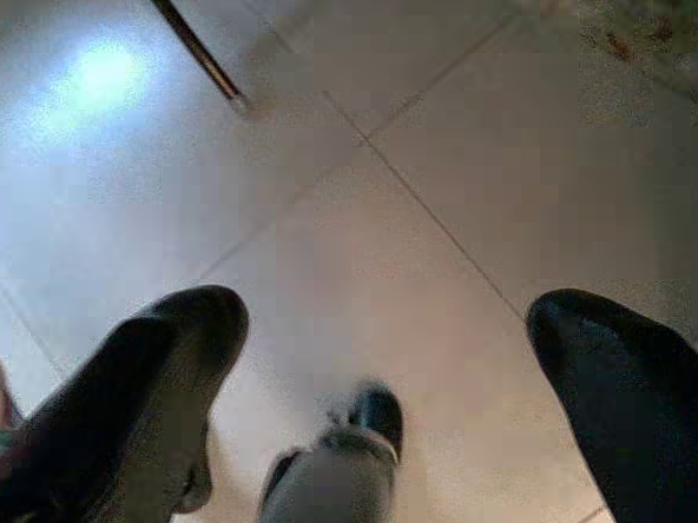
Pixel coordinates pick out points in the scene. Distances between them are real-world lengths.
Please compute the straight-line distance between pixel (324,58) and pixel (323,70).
Approximately 1.8cm

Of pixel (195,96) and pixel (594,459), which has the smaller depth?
Pixel (594,459)

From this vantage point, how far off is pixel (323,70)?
Approximately 69.6cm

